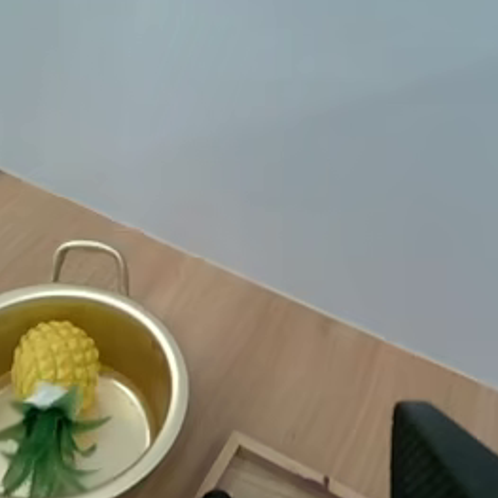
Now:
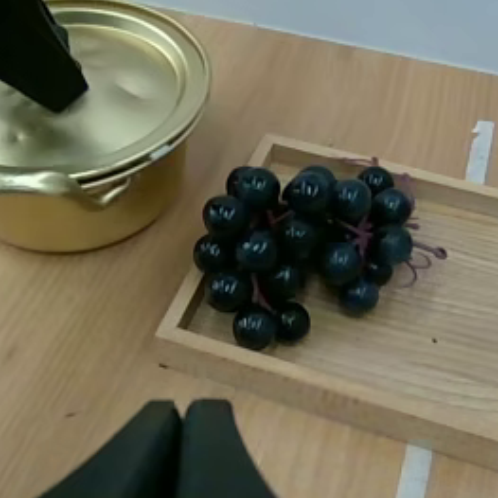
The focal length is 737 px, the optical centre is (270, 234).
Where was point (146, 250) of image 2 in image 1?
out of view
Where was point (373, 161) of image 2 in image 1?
[324, 483]
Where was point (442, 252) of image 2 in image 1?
out of view
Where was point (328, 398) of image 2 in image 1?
out of view
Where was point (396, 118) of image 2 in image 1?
[358, 412]
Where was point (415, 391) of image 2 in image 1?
out of view
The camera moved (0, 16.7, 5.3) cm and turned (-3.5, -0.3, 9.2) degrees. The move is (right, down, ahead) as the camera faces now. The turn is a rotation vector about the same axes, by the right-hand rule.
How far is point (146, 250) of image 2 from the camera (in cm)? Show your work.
Same point in image 1: out of view, so can't triangulate
Depth ≈ 41.9 cm
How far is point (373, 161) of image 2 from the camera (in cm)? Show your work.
Same point in image 1: (324, 483)
Lens distortion: small
Without the rotation = (324, 483) rotated by (3.5, 0.3, -9.2) degrees = (362, 422)
Parallax in y = 422 - 161 = 261 px
Pixels from centre = 422 - 234 = 188 px
Depth = (focal length * move down - pixels from centre * move ahead) / parallax = (737 * 16.7 - 188 * 5.3) / 261 = (12307.9 - 996.4) / 261 = 11311.5 / 261 = 43.3 cm
